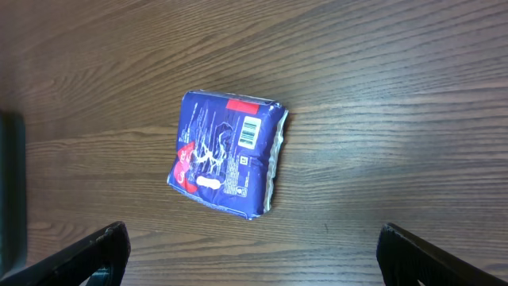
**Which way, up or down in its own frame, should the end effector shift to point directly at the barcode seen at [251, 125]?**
down

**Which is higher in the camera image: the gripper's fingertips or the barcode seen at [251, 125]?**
the barcode seen at [251, 125]

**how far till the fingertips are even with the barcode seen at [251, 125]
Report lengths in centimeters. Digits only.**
18.7

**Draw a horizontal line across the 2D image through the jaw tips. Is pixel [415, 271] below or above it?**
below

